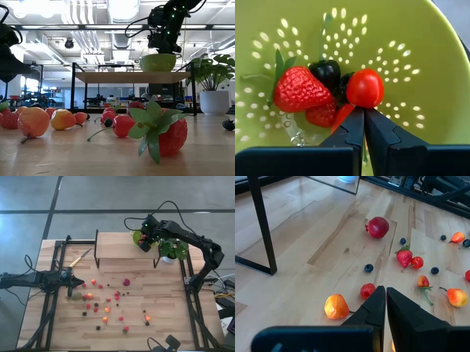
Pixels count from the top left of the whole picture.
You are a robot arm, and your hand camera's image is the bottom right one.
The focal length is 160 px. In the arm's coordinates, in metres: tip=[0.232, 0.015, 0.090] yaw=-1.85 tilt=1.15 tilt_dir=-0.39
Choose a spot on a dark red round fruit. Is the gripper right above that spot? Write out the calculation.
Dark red round fruit: at (378, 227)
Going straight down, the gripper lands at: (353, 351)
Offset right in the image: about 0.029 m
Offset up in the image: about 0.253 m
Image right, in the arm's axes = (cos(yaw), sin(yaw)) = (cos(-1.85), sin(-1.85)) = (-0.276, -0.961)
Image up, in the arm's axes = (-sin(yaw), cos(yaw)) = (0.961, -0.276)
Move = offset right * image right + offset up * image up = 0.029 * (-0.276, -0.961) + 0.253 * (0.961, -0.276) = (0.235, -0.098) m
New position = tip + move = (0.232, 0.015) + (0.235, -0.098) = (0.467, -0.083) m
Length of the move = sqrt(0.235^2 + (-0.098)^2) = 0.255 m
Lined up (within 0.02 m)? 0.255 >= 0.02, so no
